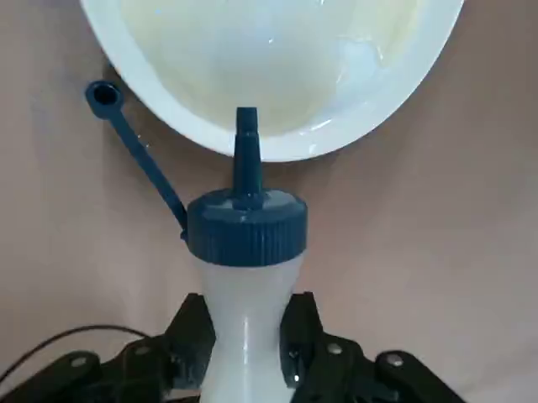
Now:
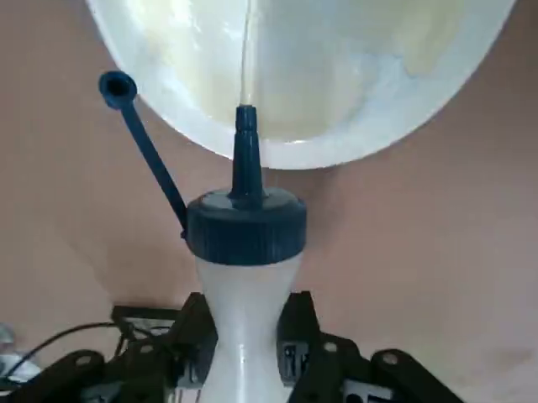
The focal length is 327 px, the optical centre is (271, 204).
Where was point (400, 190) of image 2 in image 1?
[368, 196]
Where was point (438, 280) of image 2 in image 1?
[398, 306]
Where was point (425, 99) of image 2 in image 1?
[400, 85]
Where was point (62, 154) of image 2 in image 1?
out of view
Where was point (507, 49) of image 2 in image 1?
[448, 53]
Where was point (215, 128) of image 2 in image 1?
[192, 112]
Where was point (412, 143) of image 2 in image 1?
[379, 143]
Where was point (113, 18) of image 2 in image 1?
out of view
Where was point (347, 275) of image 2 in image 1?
hidden
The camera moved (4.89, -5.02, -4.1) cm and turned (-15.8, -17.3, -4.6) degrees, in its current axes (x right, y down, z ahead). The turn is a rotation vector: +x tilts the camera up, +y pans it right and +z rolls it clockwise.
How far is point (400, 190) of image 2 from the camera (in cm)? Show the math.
Same point in image 1: (368, 196)
Lens distortion: small
Without the rotation = (368, 196) rotated by (15.8, 17.3, 4.6) degrees = (503, 107)
Shift in x = 503 - 400 = 103 px
Pixels from centre = 503 - 271 = 232 px
Depth = (focal length * move right - pixels from centre * move ahead) / shift = (327 * 4.89 - 232 * (-4.1)) / 103 = (1599.03 - (-951.2)) / 103 = 2550.23 / 103 = 24.8 cm
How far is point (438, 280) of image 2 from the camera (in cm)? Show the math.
Same point in image 1: (398, 306)
Lens distortion: small
Without the rotation = (398, 306) rotated by (15.8, 17.3, 4.6) degrees = (513, 237)
Shift in x = 513 - 438 = 75 px
Pixels from centre = 513 - 271 = 242 px
Depth = (focal length * move right - pixels from centre * move ahead) / shift = (327 * 4.89 - 242 * (-4.1)) / 75 = (1599.03 - (-992.2)) / 75 = 2591.23 / 75 = 34.5 cm
